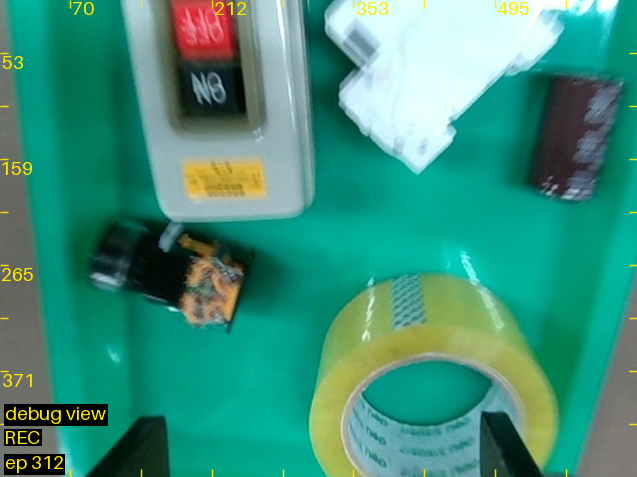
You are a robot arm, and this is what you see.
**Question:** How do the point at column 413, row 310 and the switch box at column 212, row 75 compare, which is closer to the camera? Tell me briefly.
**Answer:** The switch box at column 212, row 75.

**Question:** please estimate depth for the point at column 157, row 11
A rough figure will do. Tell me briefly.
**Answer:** Its depth is about 18 centimeters.

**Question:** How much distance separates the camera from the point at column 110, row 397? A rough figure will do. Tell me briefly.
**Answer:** Roughly 29 centimeters.

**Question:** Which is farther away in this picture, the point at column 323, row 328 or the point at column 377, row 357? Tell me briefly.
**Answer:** The point at column 323, row 328 lies farther out.

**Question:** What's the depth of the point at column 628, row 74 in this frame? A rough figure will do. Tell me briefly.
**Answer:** It's about 20 centimeters away.

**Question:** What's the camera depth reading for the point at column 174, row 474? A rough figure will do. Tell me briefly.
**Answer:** Somewhere near 32 centimeters.

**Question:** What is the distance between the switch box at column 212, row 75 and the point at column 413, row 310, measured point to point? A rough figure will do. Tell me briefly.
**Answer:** Roughly 12 centimeters in a straight line.

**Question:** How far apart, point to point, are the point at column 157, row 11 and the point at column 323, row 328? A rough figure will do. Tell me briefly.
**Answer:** roughly 17 centimeters

